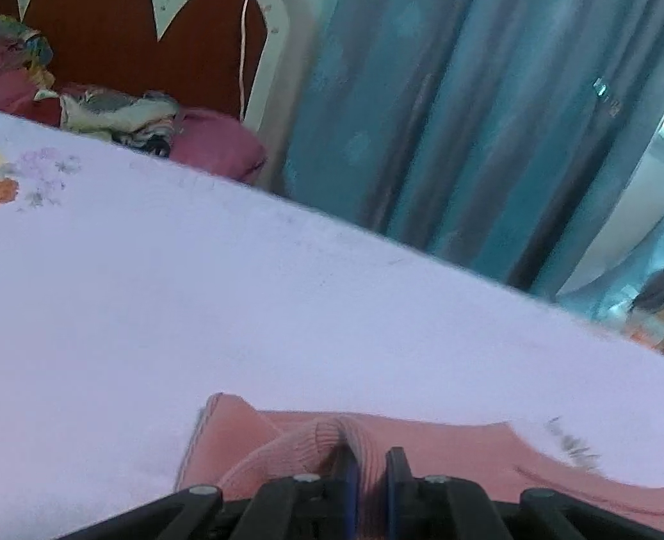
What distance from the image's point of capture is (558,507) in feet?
0.262

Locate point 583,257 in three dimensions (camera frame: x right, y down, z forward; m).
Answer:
(0.703, -0.054, 1.205)

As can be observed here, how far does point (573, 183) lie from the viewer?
107.8 cm

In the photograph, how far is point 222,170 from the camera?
46.19 inches

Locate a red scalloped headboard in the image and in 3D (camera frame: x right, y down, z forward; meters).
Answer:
(129, 18), at (-0.618, -0.778, 1.199)

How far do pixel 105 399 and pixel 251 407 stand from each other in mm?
81

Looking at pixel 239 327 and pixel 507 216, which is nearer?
pixel 239 327

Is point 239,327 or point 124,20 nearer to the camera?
point 239,327

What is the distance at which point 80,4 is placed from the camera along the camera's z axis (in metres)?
1.195

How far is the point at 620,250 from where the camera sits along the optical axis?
119.2 centimetres

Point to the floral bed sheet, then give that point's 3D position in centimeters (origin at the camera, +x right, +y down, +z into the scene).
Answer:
[129, 326], at (-12.7, 3.1, 27.6)

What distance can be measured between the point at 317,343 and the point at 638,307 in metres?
1.171

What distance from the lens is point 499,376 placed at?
13.07 inches

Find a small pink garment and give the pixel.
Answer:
(449,454)

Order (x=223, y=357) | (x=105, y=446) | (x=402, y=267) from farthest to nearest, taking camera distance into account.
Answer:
1. (x=402, y=267)
2. (x=223, y=357)
3. (x=105, y=446)

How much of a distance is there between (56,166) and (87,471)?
335mm

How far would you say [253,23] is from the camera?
1.149 metres

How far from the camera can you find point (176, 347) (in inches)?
10.77

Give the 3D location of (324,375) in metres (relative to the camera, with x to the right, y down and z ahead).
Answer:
(-0.005, 0.065, 0.289)

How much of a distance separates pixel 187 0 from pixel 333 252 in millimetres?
1148
